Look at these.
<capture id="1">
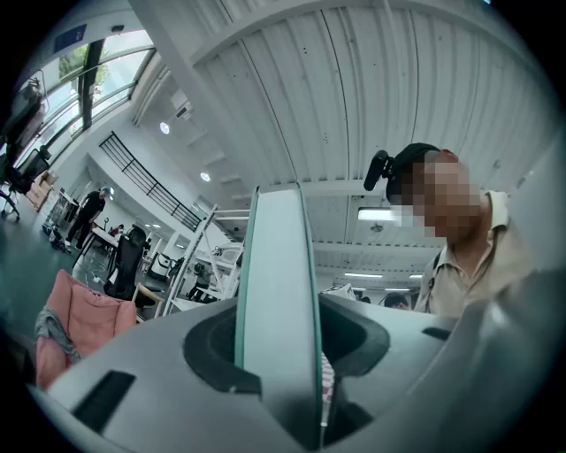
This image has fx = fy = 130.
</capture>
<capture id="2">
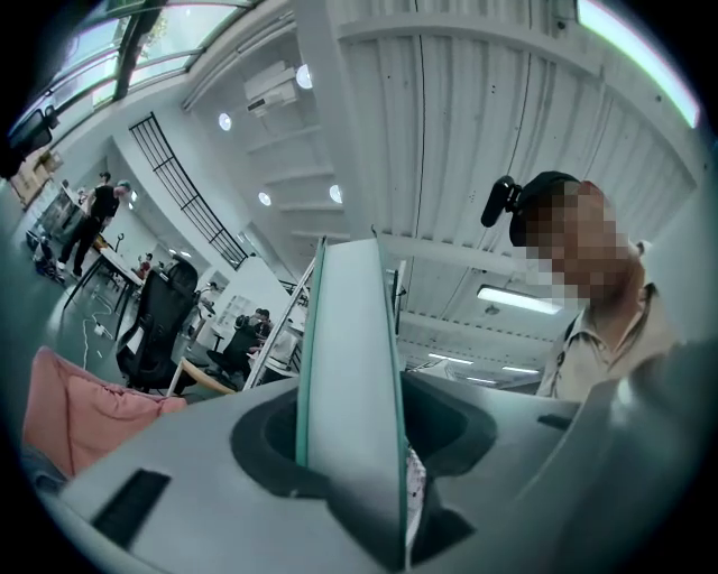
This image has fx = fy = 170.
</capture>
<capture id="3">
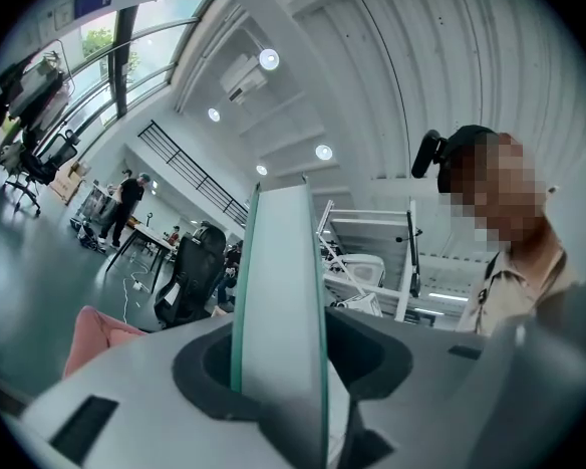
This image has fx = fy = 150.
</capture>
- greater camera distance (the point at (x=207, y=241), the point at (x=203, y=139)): the point at (x=203, y=139)
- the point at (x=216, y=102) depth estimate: 4.25 m
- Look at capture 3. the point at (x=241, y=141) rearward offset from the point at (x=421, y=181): 4.91 m
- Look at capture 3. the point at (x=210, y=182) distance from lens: 5.79 m
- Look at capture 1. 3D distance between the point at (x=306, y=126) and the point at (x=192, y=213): 7.51 m
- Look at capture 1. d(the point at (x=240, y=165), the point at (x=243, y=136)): 0.39 m
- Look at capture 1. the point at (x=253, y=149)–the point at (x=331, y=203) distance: 1.50 m
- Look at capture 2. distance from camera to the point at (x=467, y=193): 1.29 m
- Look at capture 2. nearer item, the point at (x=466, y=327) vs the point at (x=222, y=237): the point at (x=466, y=327)
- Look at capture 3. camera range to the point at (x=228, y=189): 6.53 m
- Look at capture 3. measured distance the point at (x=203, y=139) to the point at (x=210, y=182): 1.92 m
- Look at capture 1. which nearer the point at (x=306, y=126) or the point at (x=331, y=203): the point at (x=306, y=126)
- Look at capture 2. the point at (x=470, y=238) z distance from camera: 1.65 m
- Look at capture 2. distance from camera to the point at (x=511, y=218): 1.26 m
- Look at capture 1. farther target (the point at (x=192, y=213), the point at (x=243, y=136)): the point at (x=192, y=213)
